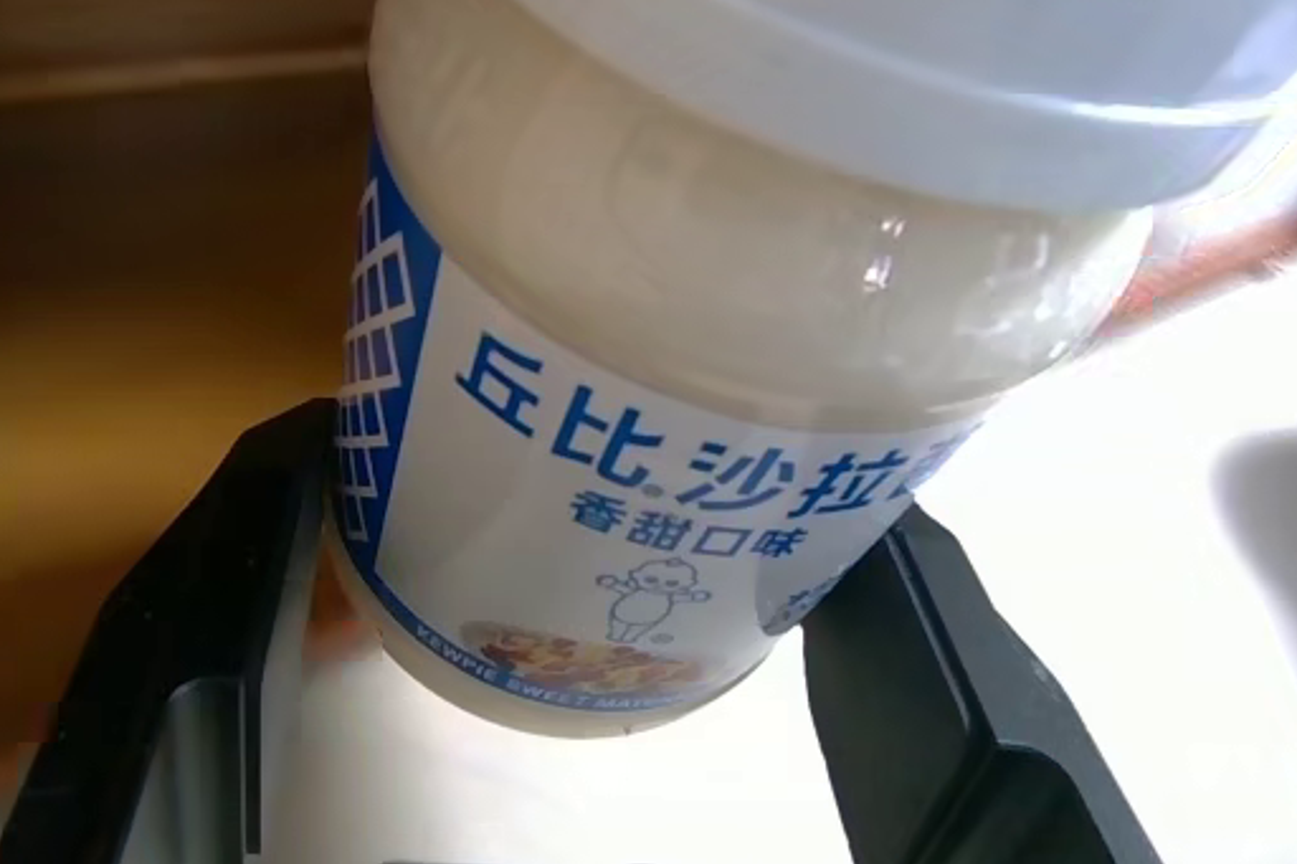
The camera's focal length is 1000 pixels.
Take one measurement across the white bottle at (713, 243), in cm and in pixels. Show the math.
Real size ~ 5.1 cm
Opposite edges: (364, 213), (1126, 280)
Size in the image = sqrt((1126 - 364)**2 + (280 - 213)**2) = 765 px
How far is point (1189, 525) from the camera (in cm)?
20.8
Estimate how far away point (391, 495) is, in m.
0.081
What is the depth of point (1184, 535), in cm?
20.5
